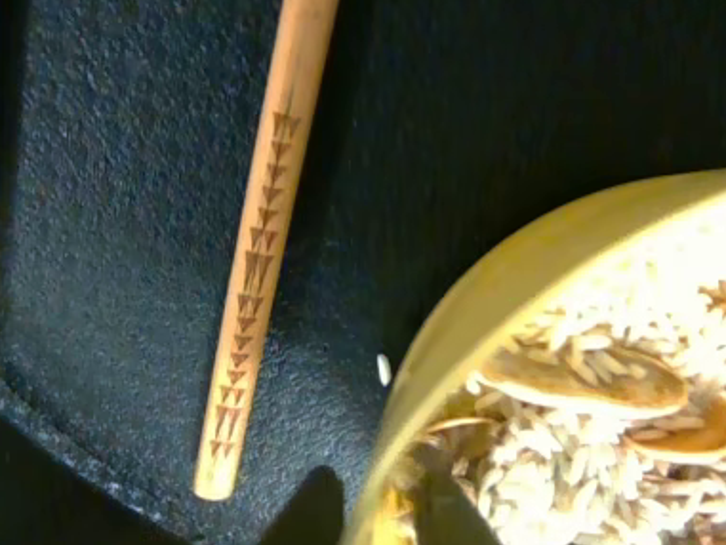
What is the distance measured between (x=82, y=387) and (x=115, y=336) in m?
0.013

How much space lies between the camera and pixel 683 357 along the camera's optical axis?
0.102 metres

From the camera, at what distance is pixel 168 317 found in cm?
11.1

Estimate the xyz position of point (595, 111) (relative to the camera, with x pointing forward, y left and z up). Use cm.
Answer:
(10.1, -3.8, 2.7)

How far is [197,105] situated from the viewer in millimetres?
98

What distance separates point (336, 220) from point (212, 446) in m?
0.049

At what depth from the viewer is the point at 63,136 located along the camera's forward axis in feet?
0.326

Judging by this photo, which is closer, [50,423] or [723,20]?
[723,20]

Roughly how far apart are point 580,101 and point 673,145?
1.9 centimetres

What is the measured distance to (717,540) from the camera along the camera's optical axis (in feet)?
0.349

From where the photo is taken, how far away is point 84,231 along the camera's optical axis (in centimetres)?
10.5

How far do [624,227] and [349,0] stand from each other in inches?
2.10

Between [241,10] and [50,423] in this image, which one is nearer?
[241,10]

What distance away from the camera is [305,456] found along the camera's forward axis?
0.122 meters

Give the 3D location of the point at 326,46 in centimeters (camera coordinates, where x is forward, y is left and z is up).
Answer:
(9.4, 0.5, 3.4)

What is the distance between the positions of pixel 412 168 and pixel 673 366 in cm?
5.5

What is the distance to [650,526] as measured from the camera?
0.107 m

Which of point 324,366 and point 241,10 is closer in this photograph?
point 241,10

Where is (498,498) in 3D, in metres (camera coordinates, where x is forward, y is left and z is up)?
(0.105, -0.023, -0.039)

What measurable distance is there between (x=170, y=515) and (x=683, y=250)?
4.25 inches

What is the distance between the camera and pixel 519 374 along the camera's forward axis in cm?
9.9
